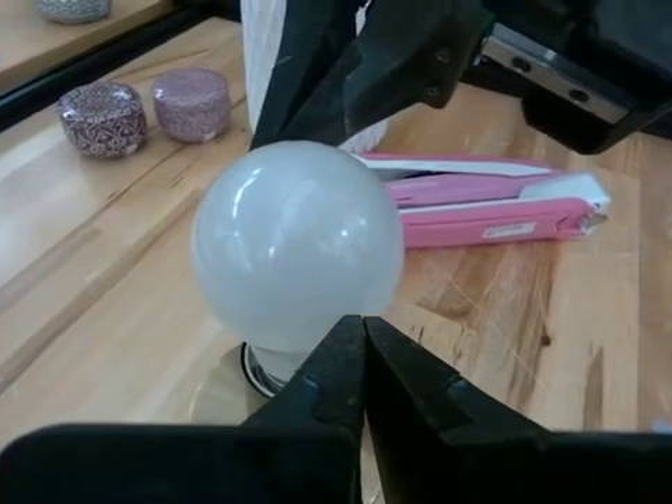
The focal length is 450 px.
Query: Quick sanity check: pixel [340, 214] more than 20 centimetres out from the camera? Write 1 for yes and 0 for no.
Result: 0
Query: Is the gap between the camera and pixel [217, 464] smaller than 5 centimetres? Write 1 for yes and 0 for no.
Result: 1
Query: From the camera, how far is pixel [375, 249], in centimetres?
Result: 11.8 centimetres.
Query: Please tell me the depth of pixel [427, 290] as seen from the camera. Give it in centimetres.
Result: 28.8 centimetres.
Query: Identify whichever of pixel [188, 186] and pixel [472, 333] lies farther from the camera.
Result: Pixel [188, 186].
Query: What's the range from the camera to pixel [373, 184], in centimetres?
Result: 12.4 centimetres.
